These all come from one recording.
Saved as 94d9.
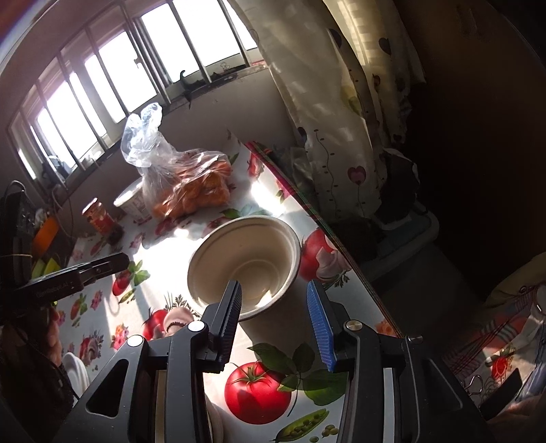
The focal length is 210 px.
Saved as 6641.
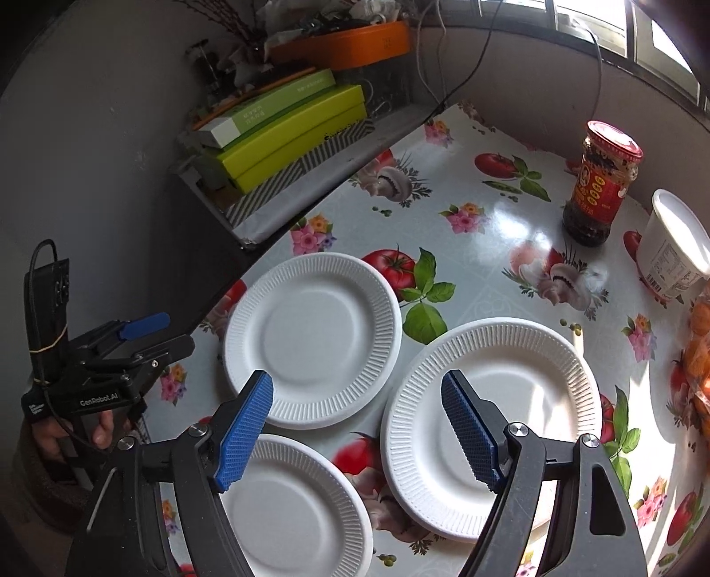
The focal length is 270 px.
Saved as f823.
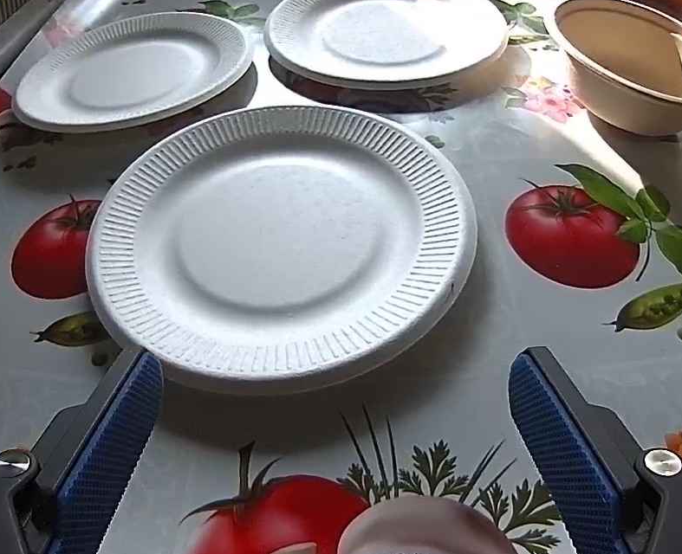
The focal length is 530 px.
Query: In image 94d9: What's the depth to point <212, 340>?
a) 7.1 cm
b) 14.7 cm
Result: a
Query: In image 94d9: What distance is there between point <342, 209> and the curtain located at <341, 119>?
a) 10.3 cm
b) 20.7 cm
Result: b
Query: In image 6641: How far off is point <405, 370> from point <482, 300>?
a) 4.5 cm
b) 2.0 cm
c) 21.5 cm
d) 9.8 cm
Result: d
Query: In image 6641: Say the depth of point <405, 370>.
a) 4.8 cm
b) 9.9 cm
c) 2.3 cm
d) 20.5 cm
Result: d
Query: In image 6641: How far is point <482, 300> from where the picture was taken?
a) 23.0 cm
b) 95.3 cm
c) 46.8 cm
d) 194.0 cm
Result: a
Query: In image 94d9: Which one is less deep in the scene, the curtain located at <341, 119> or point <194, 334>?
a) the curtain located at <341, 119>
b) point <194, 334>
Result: b
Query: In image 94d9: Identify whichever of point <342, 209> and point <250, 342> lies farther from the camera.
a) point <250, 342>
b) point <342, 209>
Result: b
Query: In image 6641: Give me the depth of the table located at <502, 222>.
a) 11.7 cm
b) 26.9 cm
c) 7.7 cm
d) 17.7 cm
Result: b
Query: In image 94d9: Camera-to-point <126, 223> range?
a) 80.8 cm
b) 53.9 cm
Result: b
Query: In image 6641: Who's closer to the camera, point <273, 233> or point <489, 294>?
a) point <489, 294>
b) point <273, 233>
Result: a
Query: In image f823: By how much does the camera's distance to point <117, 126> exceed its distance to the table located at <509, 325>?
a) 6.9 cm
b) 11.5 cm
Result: a
